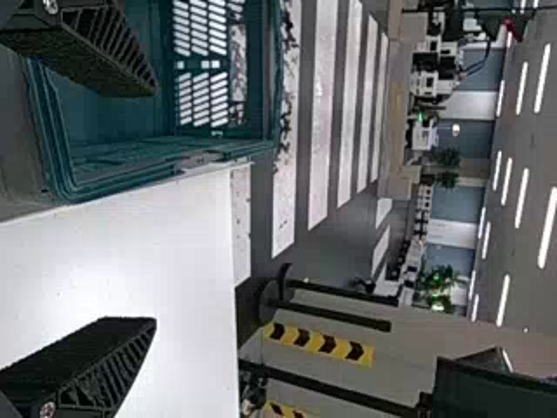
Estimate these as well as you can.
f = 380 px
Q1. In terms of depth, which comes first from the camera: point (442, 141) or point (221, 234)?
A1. point (221, 234)

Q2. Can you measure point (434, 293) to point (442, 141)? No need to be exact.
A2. 612 cm

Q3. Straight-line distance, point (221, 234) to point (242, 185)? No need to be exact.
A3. 159 cm

